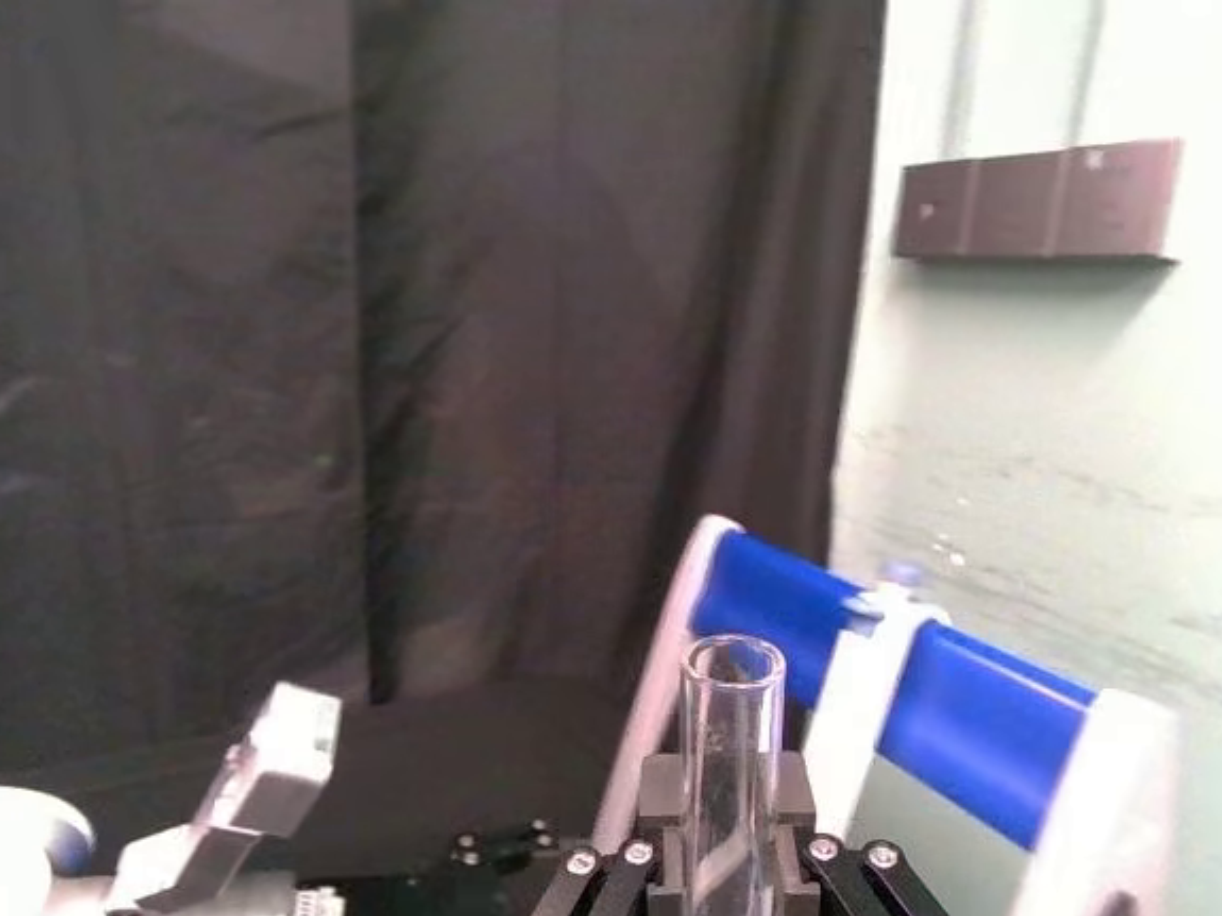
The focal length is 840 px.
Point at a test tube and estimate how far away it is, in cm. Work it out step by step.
Location: (734, 670)
Endpoints: (685, 792), (774, 795)
Size in pixels = sqrt((774 - 685)^2 + (795 - 792)^2) = 89 px
True size ≈ 1.5 cm
Distance = focal length * true size / size in pixels = 840 * 1.5 / 89 = 14.2 cm
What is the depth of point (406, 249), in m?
0.70
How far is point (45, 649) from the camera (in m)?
0.66
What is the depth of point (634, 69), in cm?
74.1
